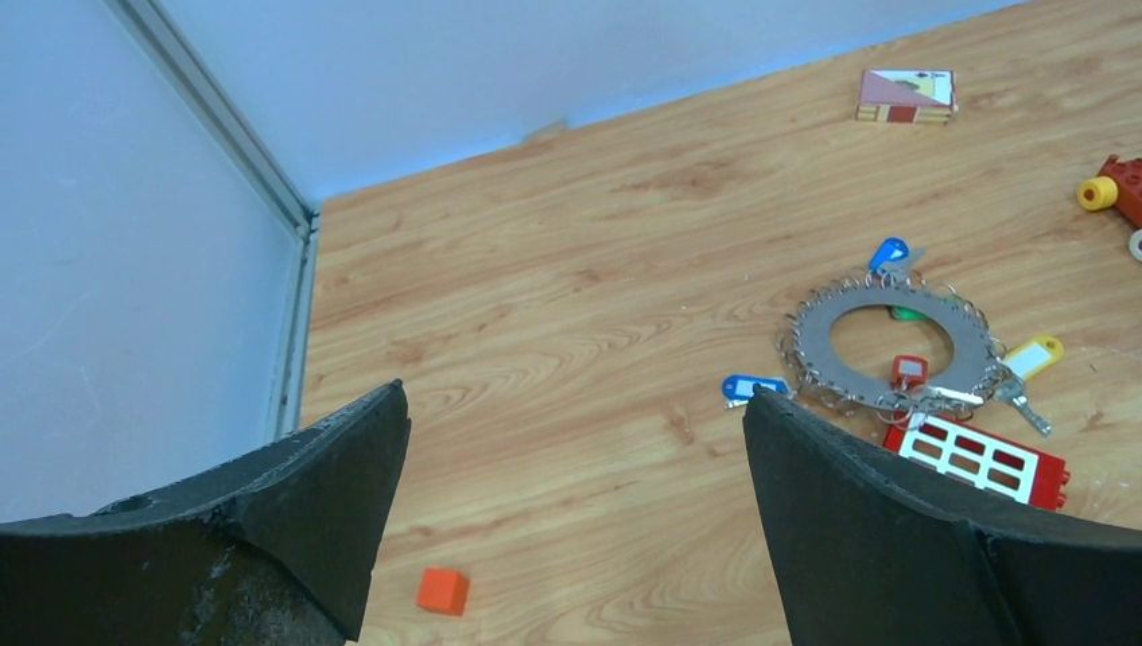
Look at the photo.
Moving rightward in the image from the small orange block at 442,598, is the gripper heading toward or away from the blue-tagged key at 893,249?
toward
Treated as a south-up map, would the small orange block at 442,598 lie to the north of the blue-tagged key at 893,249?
yes
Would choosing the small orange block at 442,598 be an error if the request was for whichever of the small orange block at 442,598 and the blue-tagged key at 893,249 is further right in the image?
yes
